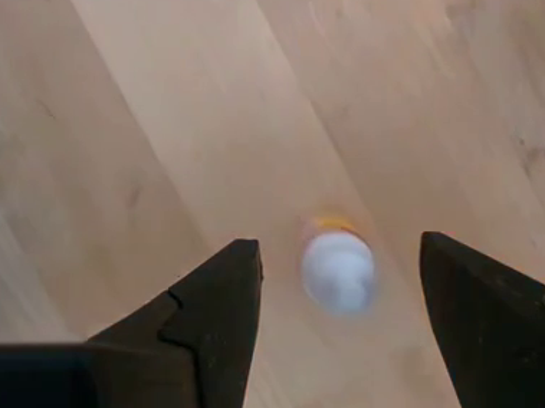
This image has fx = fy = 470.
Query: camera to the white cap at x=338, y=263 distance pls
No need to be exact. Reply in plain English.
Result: The estimated depth of the white cap at x=338, y=263 from the camera is 10 cm.
